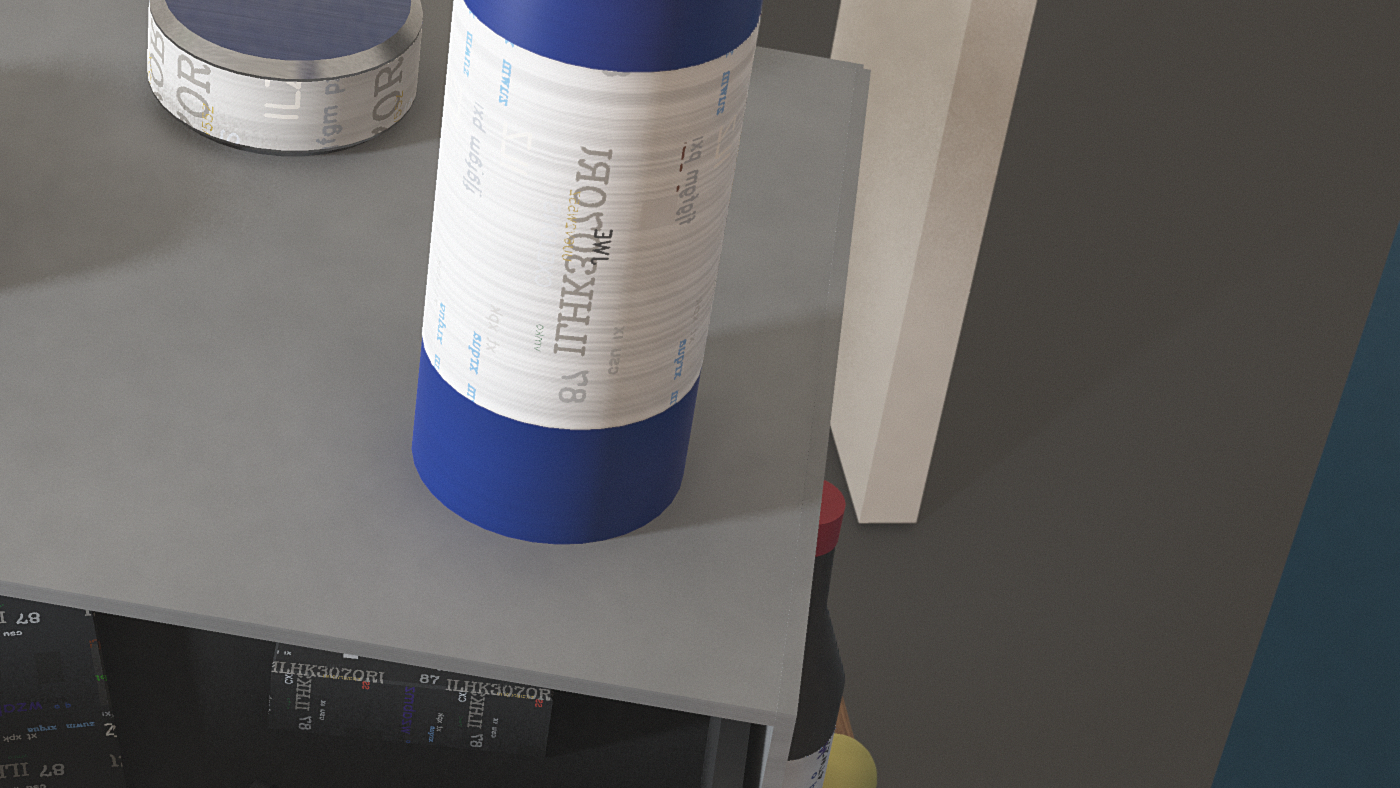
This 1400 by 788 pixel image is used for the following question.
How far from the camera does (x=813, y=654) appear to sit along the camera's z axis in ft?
4.04

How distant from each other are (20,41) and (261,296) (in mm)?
151

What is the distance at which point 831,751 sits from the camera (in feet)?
4.49

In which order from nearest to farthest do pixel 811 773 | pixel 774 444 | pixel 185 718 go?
pixel 774 444
pixel 185 718
pixel 811 773

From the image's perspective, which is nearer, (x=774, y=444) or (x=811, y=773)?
(x=774, y=444)

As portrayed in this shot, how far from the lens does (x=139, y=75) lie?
969 mm

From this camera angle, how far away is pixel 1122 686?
257.6 cm

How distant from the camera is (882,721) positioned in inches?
98.59

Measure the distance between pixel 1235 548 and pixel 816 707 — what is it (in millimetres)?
1561

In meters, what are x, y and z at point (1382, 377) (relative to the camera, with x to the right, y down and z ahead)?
(0.322, -0.008, 1.439)

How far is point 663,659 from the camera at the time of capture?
789 mm

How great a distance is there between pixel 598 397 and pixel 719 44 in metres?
0.10

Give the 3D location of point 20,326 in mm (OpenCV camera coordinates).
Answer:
(-192, -19, 861)

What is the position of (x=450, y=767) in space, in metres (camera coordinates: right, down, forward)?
(-0.078, 0.117, 0.954)

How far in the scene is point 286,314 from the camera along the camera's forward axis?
0.88 metres

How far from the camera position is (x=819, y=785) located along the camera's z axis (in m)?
1.28

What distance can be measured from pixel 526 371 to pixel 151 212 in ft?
0.60

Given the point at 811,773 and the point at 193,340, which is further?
the point at 811,773

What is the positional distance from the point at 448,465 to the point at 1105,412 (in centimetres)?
210.7

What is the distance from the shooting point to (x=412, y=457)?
2.752 ft

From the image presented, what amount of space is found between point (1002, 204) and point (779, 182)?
7.159ft

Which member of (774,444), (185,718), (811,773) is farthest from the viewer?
(811,773)
